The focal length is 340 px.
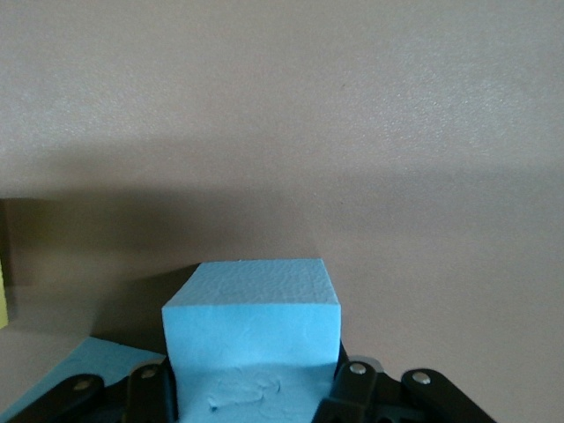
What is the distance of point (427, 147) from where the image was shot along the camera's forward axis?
161 millimetres

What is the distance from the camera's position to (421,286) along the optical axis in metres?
0.171

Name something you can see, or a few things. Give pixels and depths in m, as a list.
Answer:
- blue block (250,333): 0.106 m

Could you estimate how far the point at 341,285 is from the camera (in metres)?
0.170

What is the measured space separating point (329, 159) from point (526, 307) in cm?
12.8

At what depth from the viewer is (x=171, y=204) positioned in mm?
162

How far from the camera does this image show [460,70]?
0.513 feet

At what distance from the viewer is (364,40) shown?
6.05 inches

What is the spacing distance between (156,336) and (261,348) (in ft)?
0.290

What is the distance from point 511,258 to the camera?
0.170 meters

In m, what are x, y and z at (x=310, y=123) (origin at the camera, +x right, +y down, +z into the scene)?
(0.012, -0.041, 0.158)

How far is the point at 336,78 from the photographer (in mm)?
156

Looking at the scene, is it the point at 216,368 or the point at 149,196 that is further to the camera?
the point at 149,196

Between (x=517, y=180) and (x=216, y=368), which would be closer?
(x=216, y=368)

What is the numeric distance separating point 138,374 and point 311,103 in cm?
12.9

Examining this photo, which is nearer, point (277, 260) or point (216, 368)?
point (216, 368)

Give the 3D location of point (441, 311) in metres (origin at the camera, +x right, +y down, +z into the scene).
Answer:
(0.081, 0.051, 0.174)

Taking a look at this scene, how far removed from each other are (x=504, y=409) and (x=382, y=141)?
0.522 feet
